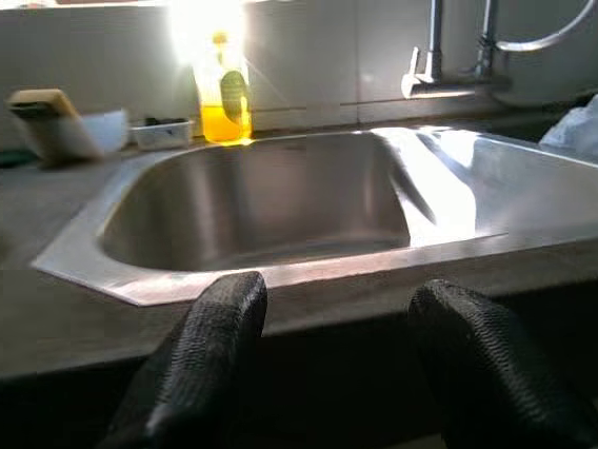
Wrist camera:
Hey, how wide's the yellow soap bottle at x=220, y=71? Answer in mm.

67mm.

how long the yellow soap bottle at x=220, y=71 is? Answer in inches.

5.7in.

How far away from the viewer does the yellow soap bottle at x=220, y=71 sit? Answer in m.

0.583m.

